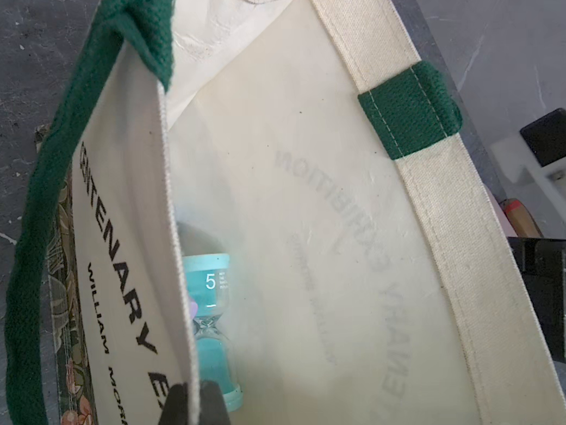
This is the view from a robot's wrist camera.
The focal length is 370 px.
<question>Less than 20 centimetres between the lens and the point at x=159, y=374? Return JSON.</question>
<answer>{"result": true}</answer>
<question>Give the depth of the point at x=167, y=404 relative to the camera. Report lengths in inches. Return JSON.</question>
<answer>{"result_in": 3.2}</answer>
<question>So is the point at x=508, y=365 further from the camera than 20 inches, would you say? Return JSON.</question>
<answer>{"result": false}</answer>
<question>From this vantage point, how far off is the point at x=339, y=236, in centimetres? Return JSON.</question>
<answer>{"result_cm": 24.1}</answer>
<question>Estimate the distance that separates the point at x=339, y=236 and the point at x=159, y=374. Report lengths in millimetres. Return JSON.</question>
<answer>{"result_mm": 163}</answer>
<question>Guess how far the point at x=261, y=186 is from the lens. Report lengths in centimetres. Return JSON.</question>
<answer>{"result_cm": 26.1}</answer>
